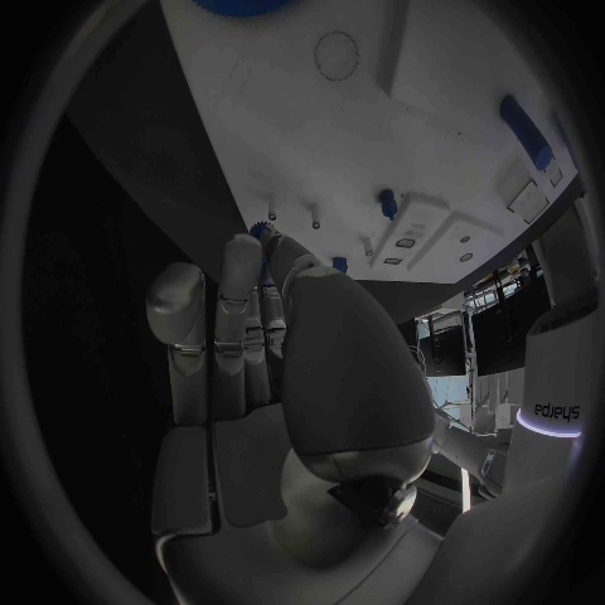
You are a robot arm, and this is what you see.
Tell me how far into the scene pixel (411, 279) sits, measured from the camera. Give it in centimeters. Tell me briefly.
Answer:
From the viewpoint of this photo, pixel (411, 279) is 26.1 centimeters away.
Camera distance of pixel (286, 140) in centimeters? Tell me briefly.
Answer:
From the viewpoint of this photo, pixel (286, 140) is 9.4 centimeters away.
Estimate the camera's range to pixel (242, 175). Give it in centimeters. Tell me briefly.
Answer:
The estimated depth of pixel (242, 175) from the camera is 11.6 centimeters.
